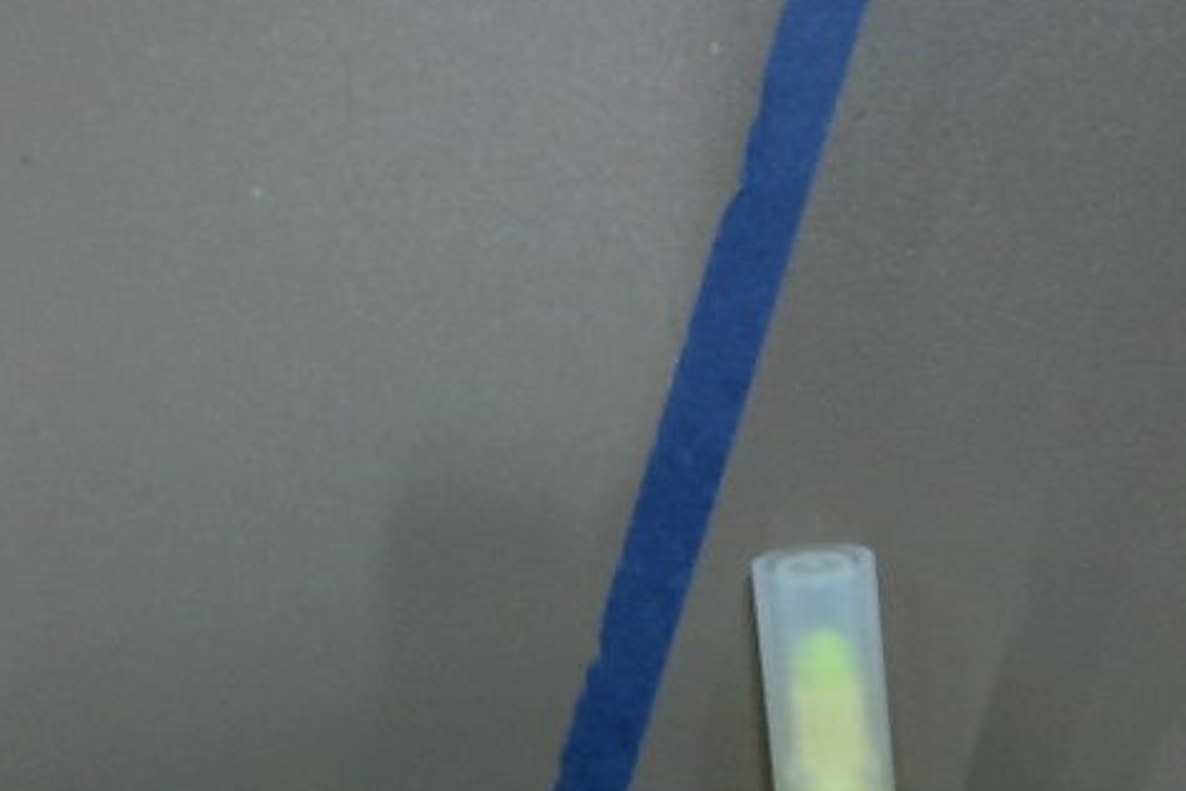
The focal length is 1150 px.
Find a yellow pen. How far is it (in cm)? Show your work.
Pixel: (816, 594)
Edges: (771, 753), (889, 742)
Size in the image = √((889 - 771)² + (753 - 742)²) = 119 px
Physical size ≈ 1.5 cm
Depth = focal length × physical size / size in the image = 1150 × 1.5 / 119 = 14.5 cm
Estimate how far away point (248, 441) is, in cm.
15.3
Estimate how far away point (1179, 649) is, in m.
0.16
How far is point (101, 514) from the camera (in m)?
0.15
